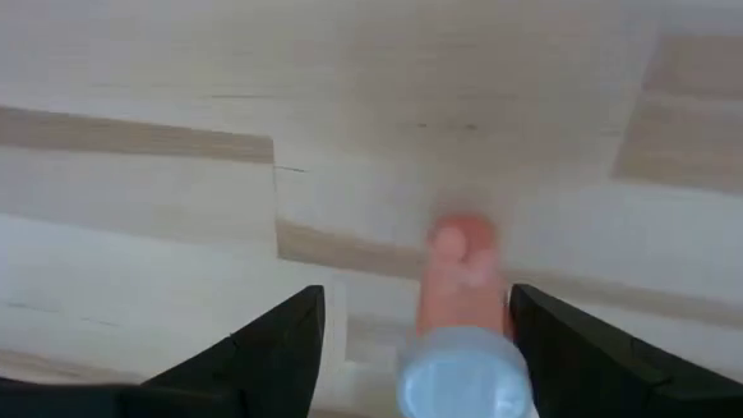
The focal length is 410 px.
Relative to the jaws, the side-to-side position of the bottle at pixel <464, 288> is 0.4 in right.
